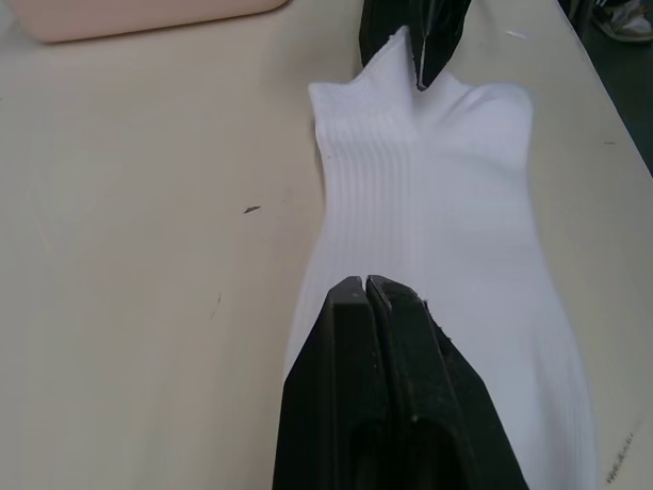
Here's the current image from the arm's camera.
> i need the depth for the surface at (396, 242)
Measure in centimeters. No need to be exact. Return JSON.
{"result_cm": 16}
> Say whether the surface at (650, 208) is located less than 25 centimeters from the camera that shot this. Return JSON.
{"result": true}
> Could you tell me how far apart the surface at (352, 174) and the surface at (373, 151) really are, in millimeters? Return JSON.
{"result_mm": 14}
